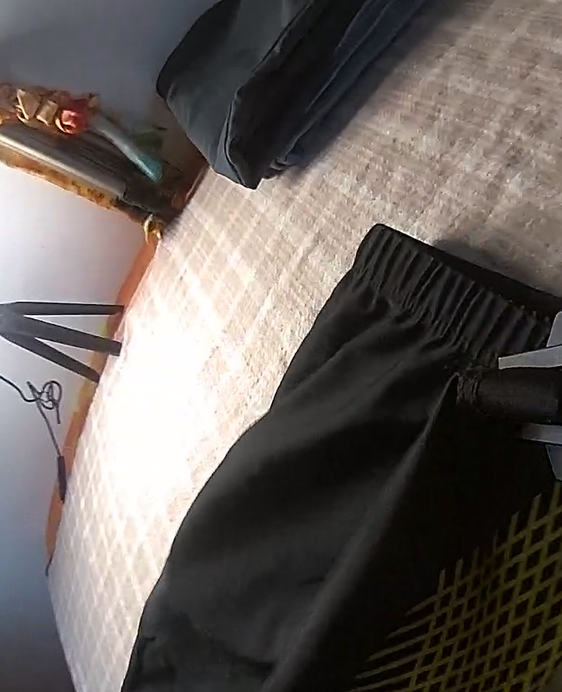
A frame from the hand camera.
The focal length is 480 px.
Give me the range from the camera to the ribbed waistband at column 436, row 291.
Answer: Around 7.4 in.
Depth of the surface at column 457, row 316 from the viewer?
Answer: That's 6.9 in.
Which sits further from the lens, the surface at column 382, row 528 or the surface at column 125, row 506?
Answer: The farther one is the surface at column 125, row 506.
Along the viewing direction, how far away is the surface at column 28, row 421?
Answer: Around 26.2 in.
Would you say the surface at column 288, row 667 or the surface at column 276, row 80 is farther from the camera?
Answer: The surface at column 276, row 80 is deeper.
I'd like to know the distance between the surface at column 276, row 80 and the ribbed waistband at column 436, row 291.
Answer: About 9.3 in.
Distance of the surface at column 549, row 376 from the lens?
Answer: About 3.3 in from the camera.
